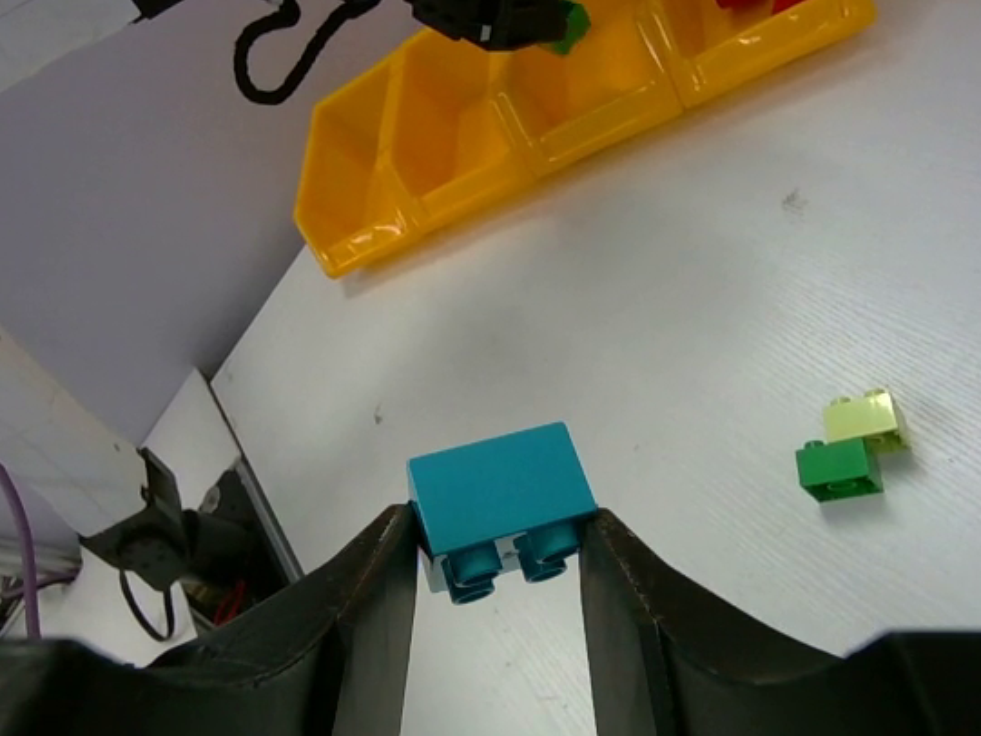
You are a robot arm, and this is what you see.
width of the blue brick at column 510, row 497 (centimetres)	3
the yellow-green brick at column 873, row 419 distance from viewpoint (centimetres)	33
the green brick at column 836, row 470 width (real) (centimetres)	3
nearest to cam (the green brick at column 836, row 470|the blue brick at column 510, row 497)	blue brick
